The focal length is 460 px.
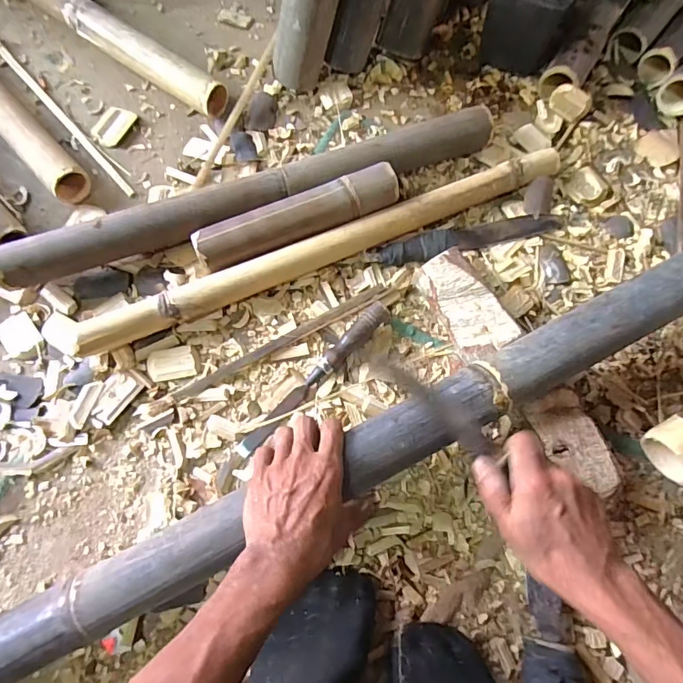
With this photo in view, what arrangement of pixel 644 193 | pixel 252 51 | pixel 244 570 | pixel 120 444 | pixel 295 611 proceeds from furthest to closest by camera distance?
pixel 252 51 → pixel 644 193 → pixel 120 444 → pixel 295 611 → pixel 244 570

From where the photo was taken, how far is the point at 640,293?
484mm

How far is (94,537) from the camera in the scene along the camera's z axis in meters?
0.502

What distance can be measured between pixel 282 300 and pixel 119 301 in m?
0.206

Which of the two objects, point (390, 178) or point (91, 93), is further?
point (91, 93)

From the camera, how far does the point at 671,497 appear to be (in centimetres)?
52.5

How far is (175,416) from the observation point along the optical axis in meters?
0.537

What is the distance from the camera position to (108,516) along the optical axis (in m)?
0.509

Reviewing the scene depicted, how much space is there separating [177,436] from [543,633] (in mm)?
445

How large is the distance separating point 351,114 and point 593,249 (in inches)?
15.58

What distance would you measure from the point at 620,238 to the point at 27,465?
2.598 ft

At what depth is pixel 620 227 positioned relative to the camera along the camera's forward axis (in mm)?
630

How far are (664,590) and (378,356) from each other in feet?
1.320

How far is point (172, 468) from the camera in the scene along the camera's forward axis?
0.521 meters

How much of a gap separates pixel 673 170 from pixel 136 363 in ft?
2.556

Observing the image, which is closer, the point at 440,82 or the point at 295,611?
the point at 295,611

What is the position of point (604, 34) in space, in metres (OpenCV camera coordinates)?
(0.393, -0.458, 0.684)

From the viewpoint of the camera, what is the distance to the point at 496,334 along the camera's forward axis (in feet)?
1.756

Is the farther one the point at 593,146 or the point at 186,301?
the point at 593,146

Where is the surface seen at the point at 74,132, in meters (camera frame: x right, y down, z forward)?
(-0.385, -0.302, 0.662)

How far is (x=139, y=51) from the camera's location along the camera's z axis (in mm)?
646

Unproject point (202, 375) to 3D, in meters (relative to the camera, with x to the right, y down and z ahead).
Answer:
(-0.169, 0.042, 0.559)

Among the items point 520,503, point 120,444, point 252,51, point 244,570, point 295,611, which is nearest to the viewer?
point 244,570
